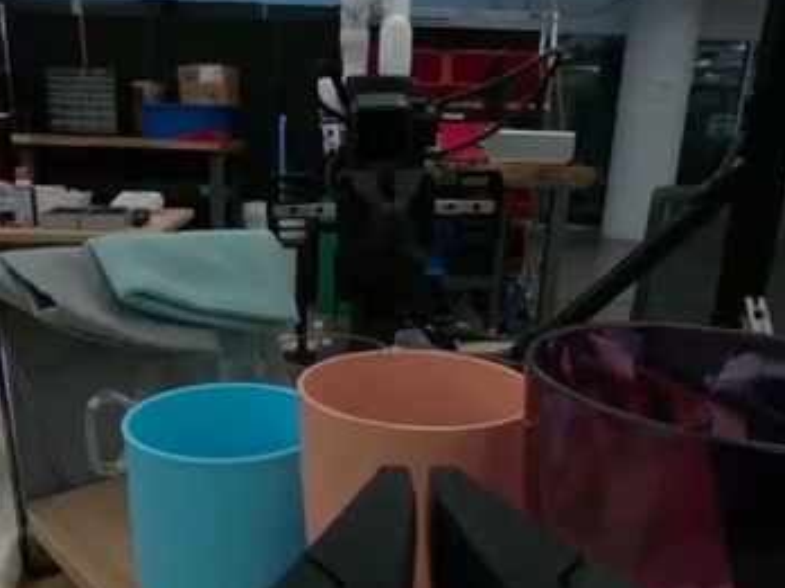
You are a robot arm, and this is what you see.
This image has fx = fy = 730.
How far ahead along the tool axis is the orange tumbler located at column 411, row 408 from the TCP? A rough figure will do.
0.15 metres
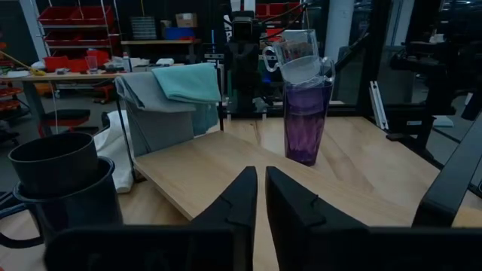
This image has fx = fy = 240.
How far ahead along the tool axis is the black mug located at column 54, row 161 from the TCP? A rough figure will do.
0.13 metres
